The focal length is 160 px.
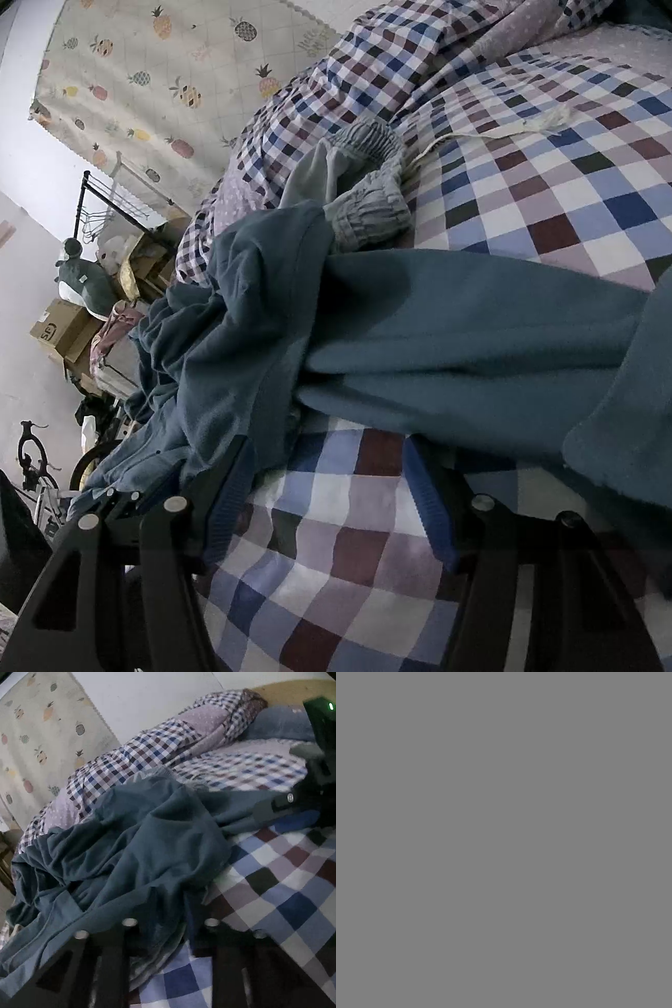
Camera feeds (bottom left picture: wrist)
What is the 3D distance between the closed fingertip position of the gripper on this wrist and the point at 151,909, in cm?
3.8

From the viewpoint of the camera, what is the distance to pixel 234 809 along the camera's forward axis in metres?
0.20

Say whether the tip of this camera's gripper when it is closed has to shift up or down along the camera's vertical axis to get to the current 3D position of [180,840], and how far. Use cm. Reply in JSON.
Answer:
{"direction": "up", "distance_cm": 4.4}

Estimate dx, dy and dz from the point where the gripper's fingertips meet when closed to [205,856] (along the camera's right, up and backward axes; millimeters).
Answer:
(32, 30, -9)

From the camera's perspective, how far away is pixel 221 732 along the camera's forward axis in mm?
642

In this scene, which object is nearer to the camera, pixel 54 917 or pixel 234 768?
pixel 54 917

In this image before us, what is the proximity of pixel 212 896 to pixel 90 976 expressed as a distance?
121 mm

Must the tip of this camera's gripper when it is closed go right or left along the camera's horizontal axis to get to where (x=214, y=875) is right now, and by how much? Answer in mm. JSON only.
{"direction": "right", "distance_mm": 43}

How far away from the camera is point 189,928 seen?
0.08 meters

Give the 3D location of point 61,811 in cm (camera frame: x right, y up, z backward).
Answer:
(-47.3, 13.6, -59.0)

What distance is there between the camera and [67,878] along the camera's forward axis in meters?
0.20

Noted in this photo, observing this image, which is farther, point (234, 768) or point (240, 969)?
point (234, 768)

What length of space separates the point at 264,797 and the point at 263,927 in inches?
8.02

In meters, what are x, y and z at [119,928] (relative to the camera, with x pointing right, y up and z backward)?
(-0.024, -0.044, -0.068)

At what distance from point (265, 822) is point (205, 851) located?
0.06 m

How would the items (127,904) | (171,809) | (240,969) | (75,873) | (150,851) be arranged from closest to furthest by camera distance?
(240,969) → (127,904) → (150,851) → (171,809) → (75,873)

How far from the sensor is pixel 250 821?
178 millimetres

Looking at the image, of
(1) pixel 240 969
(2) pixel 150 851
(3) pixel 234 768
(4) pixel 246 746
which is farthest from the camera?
(4) pixel 246 746

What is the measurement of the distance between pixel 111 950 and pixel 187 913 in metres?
0.05

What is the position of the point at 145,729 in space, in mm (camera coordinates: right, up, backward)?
(-162, 831, -968)

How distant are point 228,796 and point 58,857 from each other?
272 mm

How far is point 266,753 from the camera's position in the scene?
0.39 m

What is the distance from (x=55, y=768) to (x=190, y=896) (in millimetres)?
1301

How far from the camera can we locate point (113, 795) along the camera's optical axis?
0.24 meters

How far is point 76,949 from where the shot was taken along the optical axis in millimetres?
50

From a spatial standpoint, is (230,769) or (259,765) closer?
(259,765)

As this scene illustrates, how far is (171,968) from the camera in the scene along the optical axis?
0.09 metres
